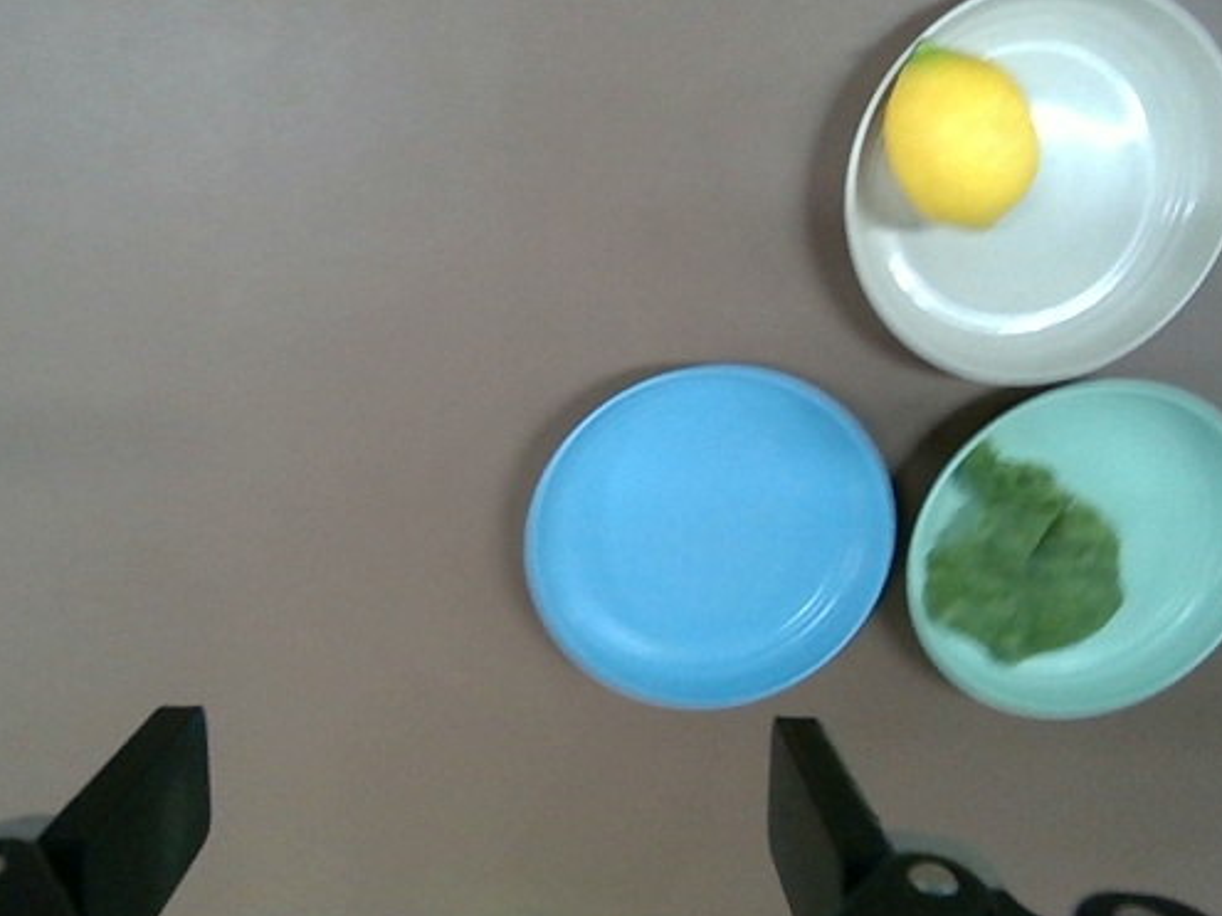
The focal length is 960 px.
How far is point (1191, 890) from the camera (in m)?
0.609
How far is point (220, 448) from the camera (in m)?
0.524
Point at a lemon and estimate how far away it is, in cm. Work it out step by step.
Position in the image: (964, 144)
Edge pixels: (940, 219), (983, 57)
Span in the image = √((983 - 940)² + (219 - 57)²) = 168 px
Real span ≈ 7.4 cm
Distance from the camera = focal length · real span / span in the image = 960 · 7.4 / 168 = 42.3 cm
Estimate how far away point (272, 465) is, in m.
0.527
